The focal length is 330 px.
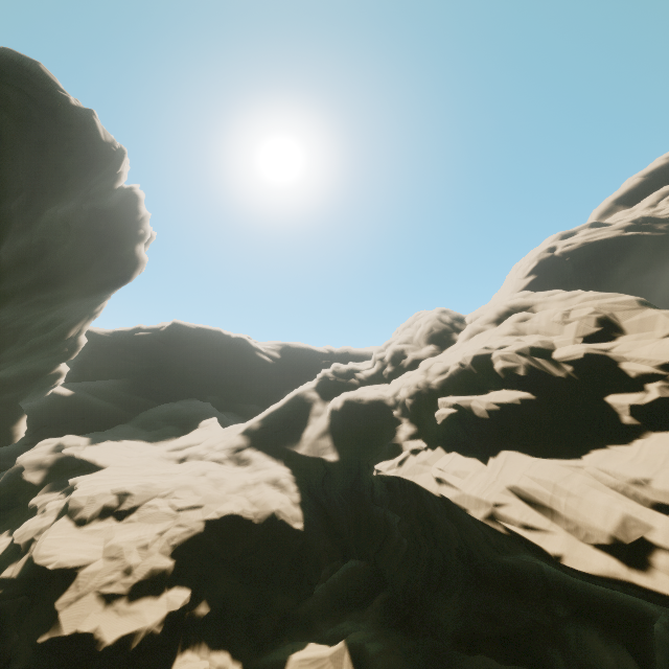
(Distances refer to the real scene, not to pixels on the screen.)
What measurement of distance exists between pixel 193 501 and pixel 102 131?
21.7m

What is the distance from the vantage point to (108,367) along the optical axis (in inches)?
1778

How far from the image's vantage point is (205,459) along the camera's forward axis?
25.7 metres

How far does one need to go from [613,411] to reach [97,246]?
2691cm

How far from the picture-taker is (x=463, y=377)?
19672mm

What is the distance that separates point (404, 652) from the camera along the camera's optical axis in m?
15.1

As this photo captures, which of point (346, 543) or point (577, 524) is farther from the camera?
point (346, 543)

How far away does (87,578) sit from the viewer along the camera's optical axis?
1455 cm

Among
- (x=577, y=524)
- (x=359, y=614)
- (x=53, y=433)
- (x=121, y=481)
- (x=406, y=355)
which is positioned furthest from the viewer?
(x=53, y=433)

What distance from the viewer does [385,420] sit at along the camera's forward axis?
25141 mm

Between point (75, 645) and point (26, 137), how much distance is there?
66.9 feet

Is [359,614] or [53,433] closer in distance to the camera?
[359,614]

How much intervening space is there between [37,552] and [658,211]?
302ft

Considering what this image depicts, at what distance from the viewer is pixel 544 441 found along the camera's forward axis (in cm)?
1419

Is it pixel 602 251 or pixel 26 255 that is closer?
pixel 26 255

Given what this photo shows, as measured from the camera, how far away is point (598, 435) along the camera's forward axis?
42.9 ft

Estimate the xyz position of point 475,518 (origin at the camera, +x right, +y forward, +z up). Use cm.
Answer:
(552, 1314, -725)

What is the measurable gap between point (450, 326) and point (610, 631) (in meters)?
21.7

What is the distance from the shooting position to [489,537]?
44.5 ft

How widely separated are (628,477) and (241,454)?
23903 millimetres

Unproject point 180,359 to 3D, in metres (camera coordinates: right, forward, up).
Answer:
(-21.87, 47.44, -3.48)

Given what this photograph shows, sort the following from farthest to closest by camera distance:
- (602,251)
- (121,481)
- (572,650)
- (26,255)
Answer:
(602,251) > (121,481) > (26,255) > (572,650)

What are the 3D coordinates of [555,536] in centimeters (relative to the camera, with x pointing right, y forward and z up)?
(676, 1023, -618)
